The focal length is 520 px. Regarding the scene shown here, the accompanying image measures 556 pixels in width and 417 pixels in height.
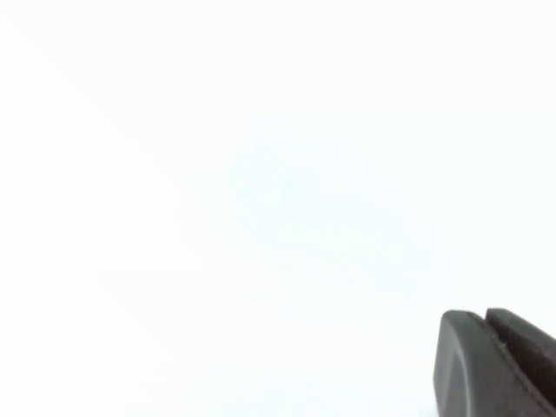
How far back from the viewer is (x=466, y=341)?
94mm

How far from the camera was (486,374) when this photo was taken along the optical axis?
83mm

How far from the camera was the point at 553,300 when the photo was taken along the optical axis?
35.1 centimetres

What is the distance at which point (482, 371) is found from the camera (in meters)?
0.084

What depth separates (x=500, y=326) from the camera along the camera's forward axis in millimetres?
101

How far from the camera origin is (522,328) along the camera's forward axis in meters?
0.099

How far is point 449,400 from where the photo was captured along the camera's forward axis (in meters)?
0.103

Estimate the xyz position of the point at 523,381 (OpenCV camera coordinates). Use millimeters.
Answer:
(38, 25, 80)

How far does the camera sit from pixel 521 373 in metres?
0.083

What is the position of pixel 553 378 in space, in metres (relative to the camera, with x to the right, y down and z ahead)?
(0.044, 0.026, 0.083)

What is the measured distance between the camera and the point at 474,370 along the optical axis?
8.5 cm
